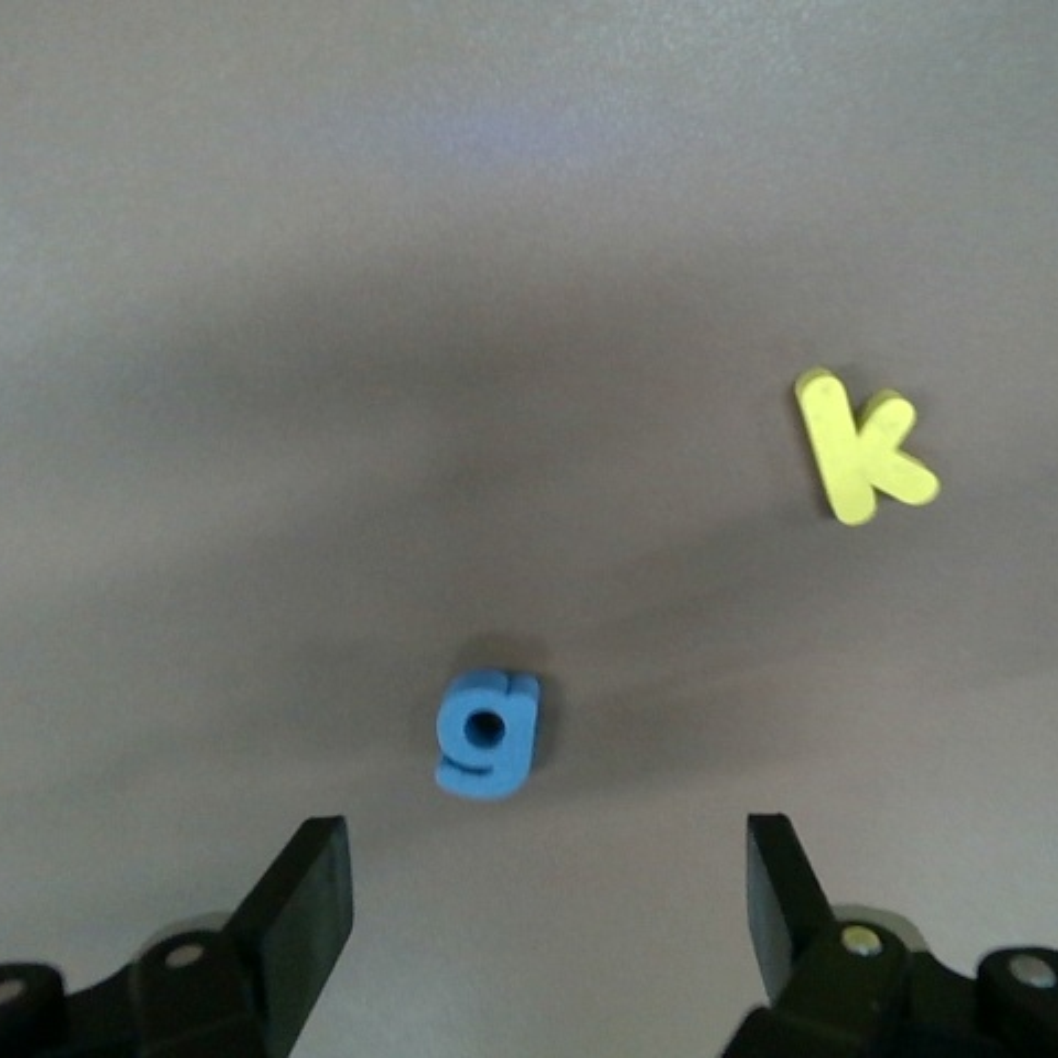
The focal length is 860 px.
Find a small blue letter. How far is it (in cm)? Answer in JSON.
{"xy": [490, 715], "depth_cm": 20.9}
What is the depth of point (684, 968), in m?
0.246
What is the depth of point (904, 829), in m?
0.224
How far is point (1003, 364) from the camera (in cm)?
17.4
